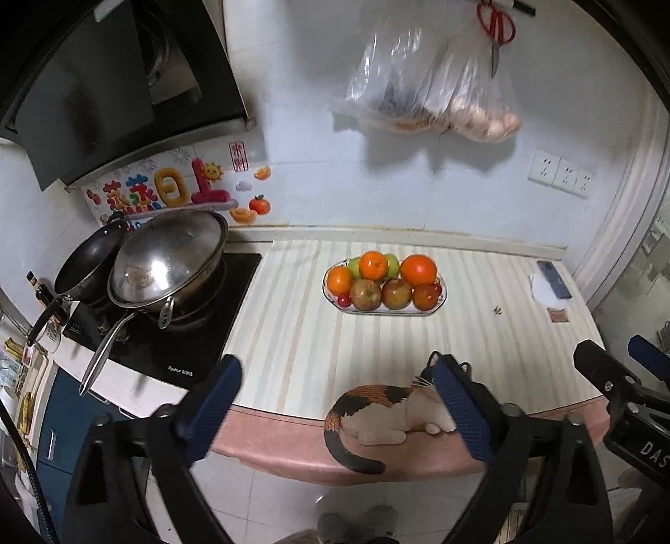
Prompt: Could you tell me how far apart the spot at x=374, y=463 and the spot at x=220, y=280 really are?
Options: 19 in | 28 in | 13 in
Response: 19 in

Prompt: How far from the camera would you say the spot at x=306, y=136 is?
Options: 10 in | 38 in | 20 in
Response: 20 in

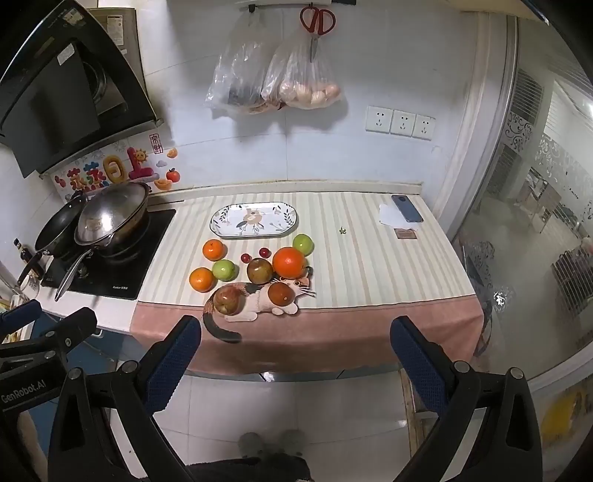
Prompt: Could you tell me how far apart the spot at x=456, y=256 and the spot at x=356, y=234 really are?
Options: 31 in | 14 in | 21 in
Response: 14 in

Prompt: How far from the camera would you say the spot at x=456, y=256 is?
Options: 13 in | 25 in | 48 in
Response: 25 in

